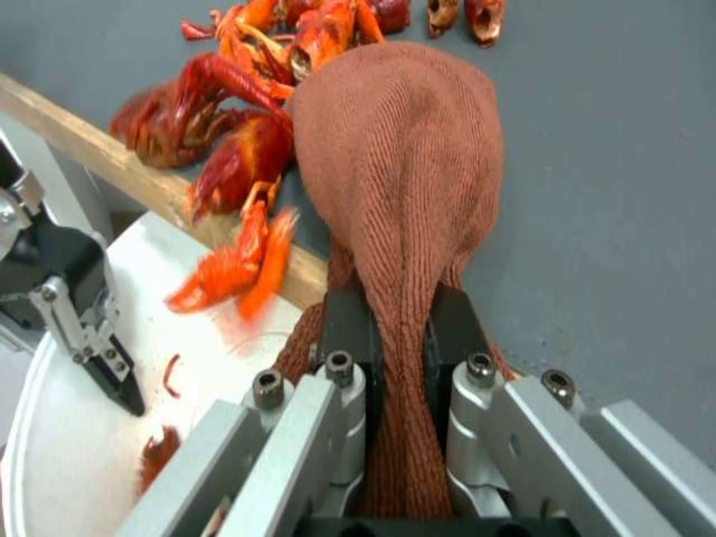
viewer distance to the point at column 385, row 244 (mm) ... 114
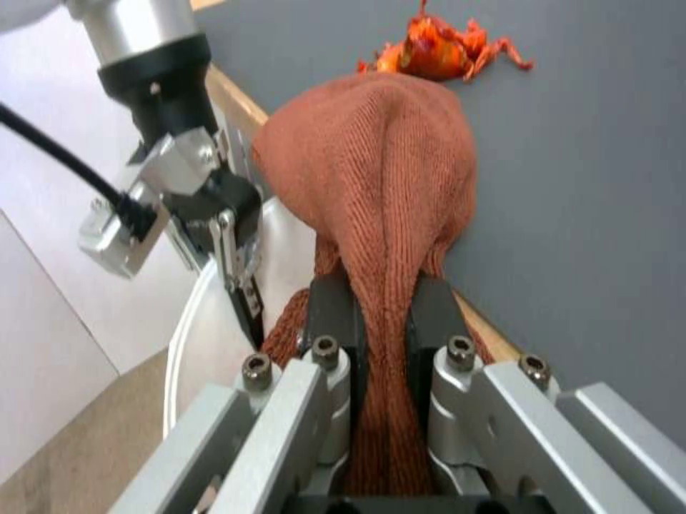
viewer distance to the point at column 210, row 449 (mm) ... 70
